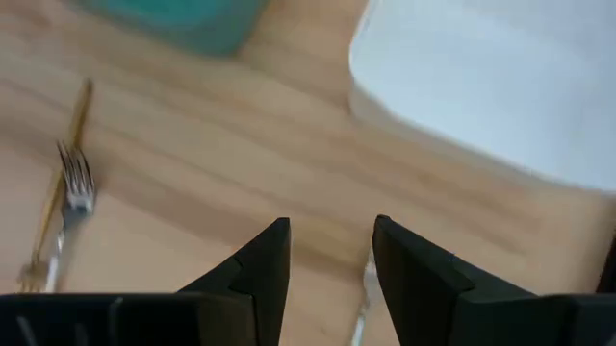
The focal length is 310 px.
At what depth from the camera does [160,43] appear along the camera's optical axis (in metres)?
0.266

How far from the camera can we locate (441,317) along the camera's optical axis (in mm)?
64

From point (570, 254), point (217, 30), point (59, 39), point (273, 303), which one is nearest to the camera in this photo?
point (273, 303)

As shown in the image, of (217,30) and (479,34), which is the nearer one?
(217,30)

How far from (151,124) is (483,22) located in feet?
0.941

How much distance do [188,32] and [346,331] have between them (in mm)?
243

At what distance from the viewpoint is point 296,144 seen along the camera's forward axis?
25.5 centimetres

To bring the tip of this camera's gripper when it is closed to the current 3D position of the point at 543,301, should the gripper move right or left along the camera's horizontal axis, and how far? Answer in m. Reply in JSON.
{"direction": "right", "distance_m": 0.021}

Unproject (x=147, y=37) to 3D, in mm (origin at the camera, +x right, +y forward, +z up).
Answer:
(-136, 267, 119)

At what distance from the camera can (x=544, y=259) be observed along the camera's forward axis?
240 mm

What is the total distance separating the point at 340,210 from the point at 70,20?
0.943ft

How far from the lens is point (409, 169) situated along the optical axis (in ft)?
0.820

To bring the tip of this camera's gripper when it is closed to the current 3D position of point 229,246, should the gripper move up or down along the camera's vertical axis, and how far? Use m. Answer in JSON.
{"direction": "down", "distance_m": 0.039}

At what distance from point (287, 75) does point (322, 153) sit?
72 mm

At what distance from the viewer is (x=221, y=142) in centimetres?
25.7

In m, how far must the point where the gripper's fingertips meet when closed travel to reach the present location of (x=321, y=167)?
0.145

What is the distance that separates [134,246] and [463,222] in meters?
0.265

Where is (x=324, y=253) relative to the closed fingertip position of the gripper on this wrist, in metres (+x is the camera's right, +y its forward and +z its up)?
(0.005, 0.137, -0.044)

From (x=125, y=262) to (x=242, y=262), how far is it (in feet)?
0.753

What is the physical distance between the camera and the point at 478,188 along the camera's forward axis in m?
0.247

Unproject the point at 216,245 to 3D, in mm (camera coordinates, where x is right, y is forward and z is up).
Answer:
(-72, 250, -57)

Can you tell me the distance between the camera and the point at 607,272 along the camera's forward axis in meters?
0.235

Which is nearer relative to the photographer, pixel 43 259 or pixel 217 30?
pixel 217 30

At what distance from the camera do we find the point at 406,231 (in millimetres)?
93

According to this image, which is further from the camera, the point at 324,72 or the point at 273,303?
the point at 324,72

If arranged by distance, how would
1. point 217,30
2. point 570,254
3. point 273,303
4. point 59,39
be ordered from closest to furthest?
point 273,303 → point 217,30 → point 570,254 → point 59,39

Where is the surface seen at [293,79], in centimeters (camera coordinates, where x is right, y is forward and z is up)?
(-1.0, 25.9, 8.0)
